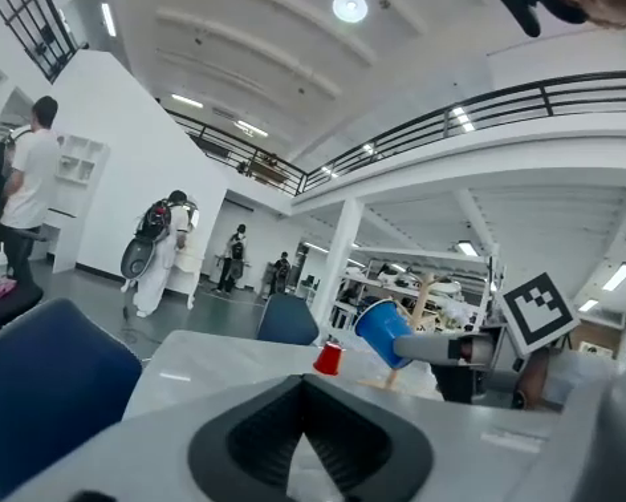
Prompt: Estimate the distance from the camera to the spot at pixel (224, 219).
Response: approx. 5.09 m

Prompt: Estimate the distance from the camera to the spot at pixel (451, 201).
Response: approx. 2.71 m

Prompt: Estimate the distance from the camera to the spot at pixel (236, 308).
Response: approx. 3.51 m

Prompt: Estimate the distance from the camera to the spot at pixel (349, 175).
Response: approx. 3.35 m

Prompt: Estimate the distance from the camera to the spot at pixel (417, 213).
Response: approx. 3.50 m

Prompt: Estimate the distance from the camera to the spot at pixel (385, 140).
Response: approx. 3.84 m

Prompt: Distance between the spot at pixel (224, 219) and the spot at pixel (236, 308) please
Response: approx. 2.68 m

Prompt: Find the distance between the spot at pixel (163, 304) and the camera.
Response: approx. 2.32 m

